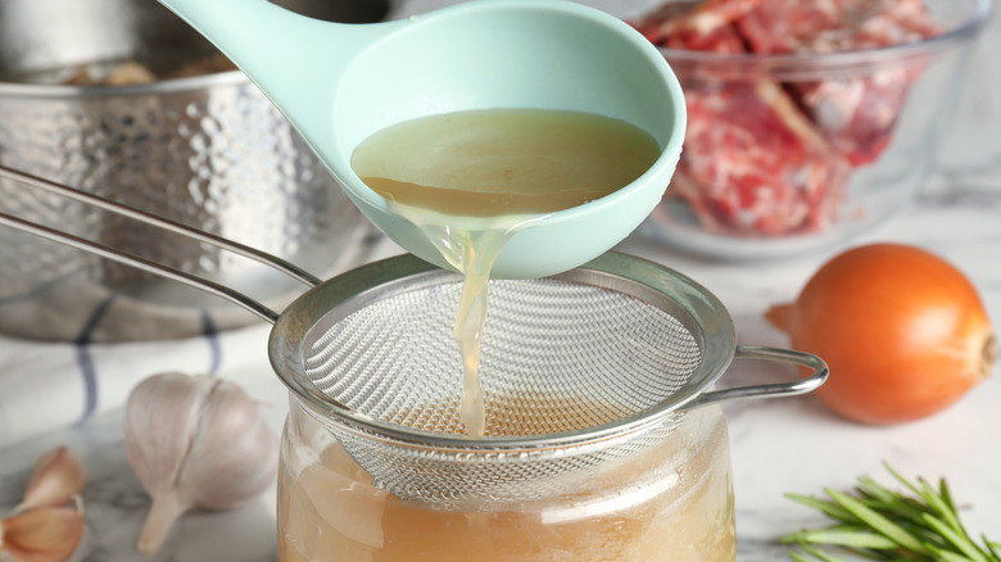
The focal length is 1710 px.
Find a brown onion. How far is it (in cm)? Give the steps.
Location: (892, 331)
Edges: (771, 308), (995, 359)
Span in pixels = sqrt((995 - 771)^2 + (359 - 308)^2) = 230 px
Real span ≈ 8.7 cm
Distance = focal length * real span / span in pixels = 1710 * 8.7 / 230 = 64.7 cm
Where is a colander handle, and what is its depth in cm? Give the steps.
Location: (773, 386)
Edges: (692, 403), (825, 363)
Span in pixels = sqrt((825 - 692)^2 + (403 - 363)^2) = 139 px
Real span ≈ 4.0 cm
Distance = focal length * real span / span in pixels = 1710 * 4.0 / 139 = 49.2 cm
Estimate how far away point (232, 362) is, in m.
0.714
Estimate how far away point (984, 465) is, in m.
0.637
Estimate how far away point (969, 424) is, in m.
0.664
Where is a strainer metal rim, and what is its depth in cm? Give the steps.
Location: (422, 275)
Edges: (268, 352), (734, 336)
Span in pixels = sqrt((734 - 268)^2 + (352 - 336)^2) = 466 px
Real span ≈ 14.6 cm
Distance = focal length * real span / span in pixels = 1710 * 14.6 / 466 = 53.6 cm
